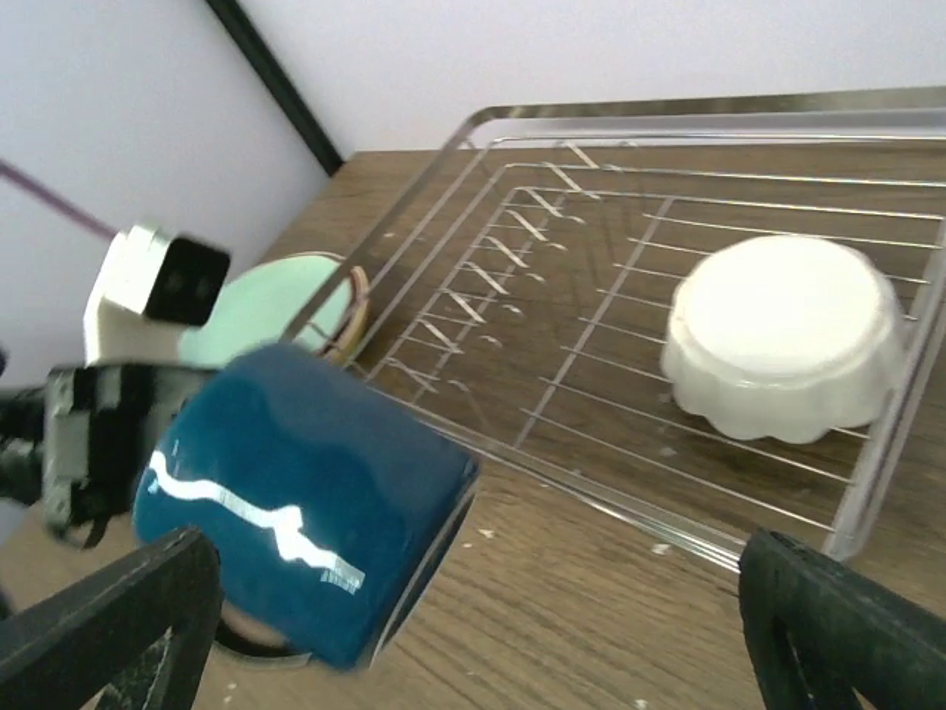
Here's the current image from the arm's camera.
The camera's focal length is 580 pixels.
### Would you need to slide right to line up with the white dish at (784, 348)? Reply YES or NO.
YES

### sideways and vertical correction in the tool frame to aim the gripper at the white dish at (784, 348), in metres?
right 0.169 m, down 0.059 m

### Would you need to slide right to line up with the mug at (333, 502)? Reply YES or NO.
NO

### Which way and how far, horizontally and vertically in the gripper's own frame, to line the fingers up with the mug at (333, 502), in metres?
left 0.041 m, down 0.035 m

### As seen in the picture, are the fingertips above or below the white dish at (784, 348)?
below

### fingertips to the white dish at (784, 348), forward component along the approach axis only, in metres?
approximately 0.219 m

